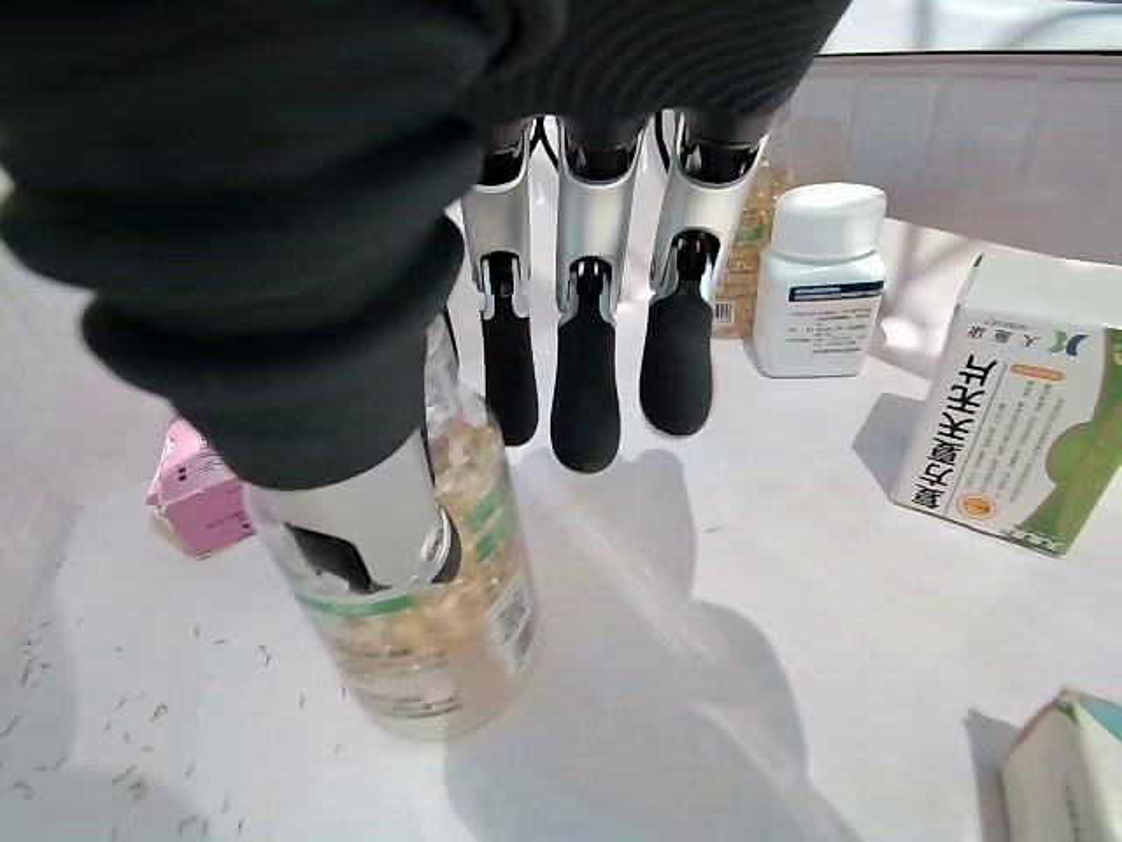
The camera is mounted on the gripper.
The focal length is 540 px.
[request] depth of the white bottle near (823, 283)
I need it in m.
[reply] It's about 0.203m away.
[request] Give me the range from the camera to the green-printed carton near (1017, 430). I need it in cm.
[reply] 13.5cm, roughly.
